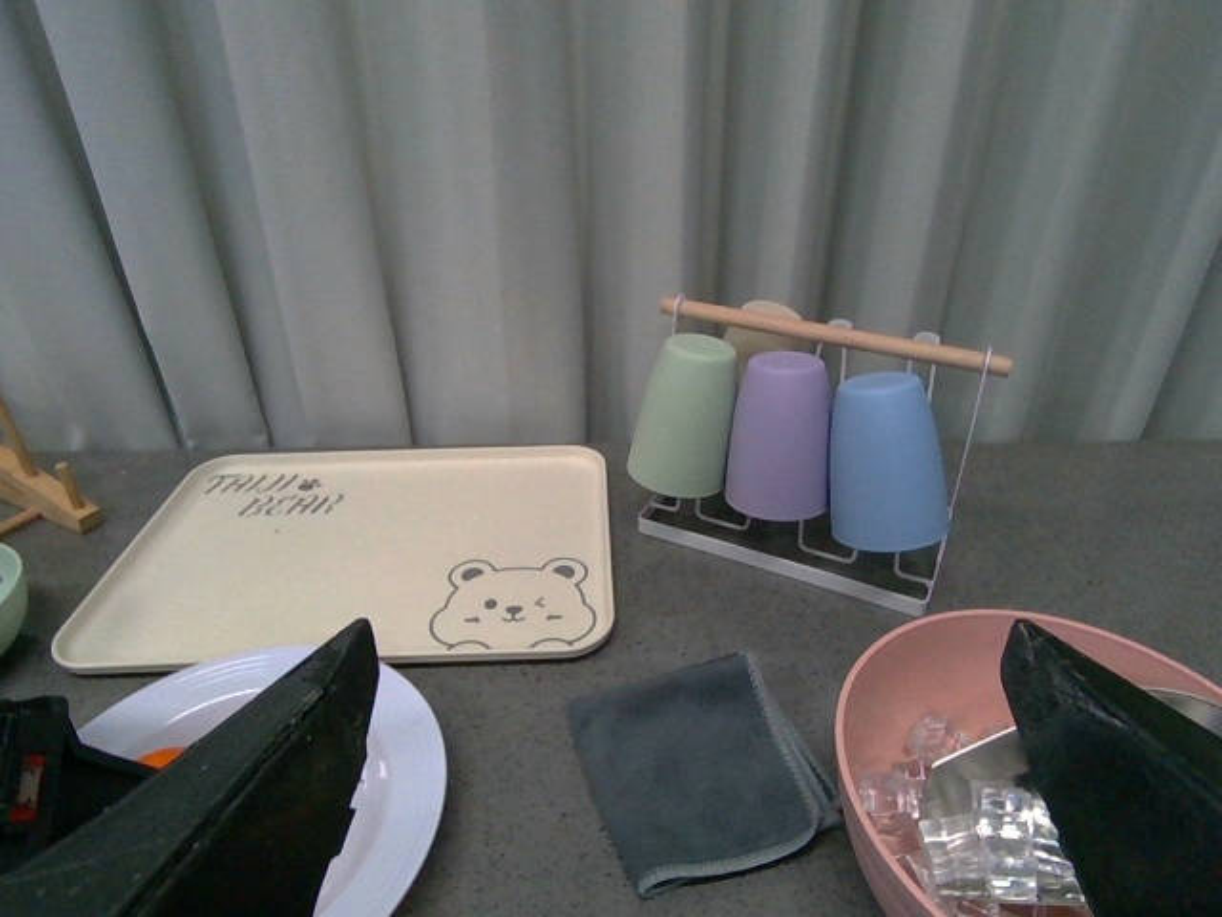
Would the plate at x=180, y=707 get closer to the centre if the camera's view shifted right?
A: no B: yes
A
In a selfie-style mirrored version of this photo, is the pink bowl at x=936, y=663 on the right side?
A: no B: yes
A
